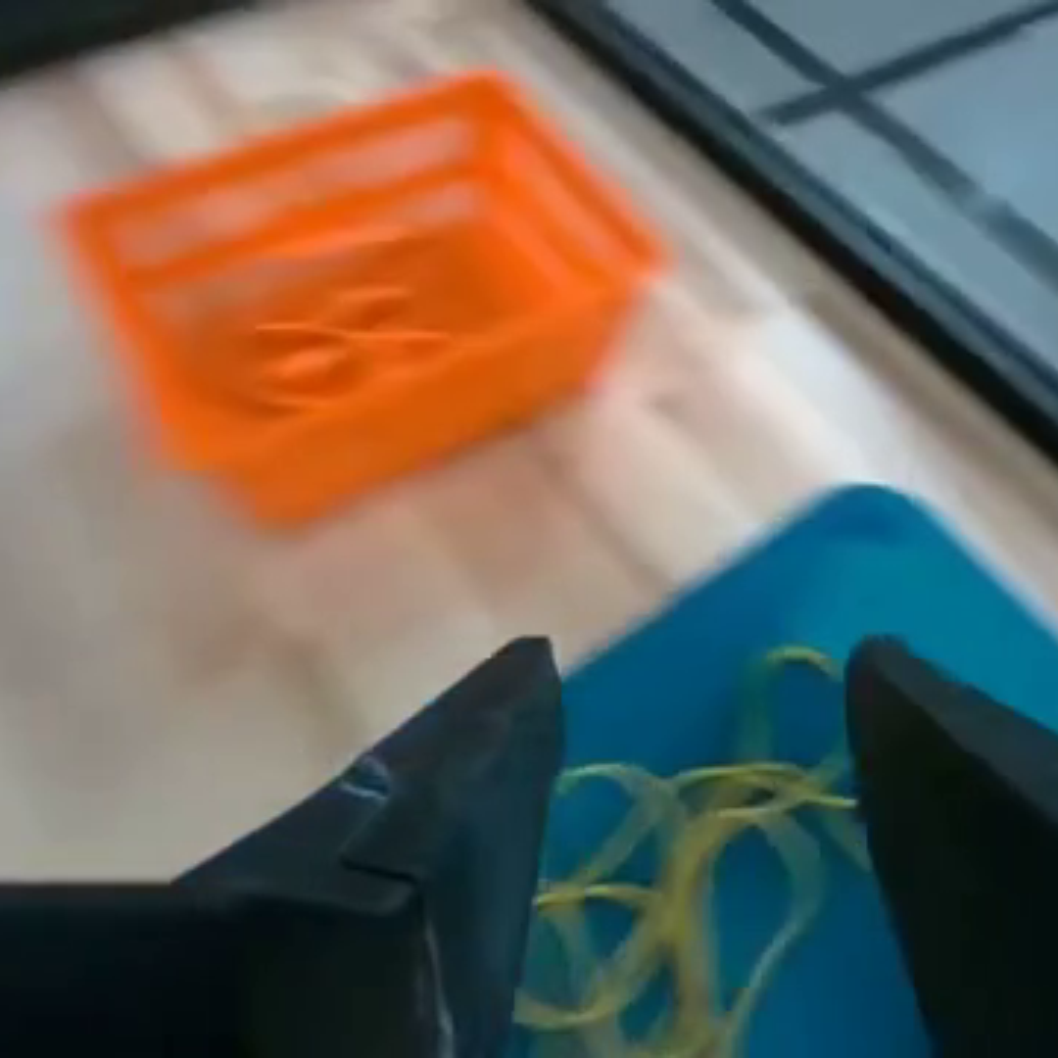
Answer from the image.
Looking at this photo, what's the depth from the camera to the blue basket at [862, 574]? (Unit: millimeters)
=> Approximately 248 millimeters.
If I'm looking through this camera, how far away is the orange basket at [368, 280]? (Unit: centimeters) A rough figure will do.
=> Estimated at 34 centimeters.
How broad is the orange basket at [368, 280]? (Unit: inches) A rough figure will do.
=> Close to 6 inches.
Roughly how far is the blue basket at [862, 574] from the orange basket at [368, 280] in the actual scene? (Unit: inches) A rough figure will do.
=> About 8 inches, straight-line.
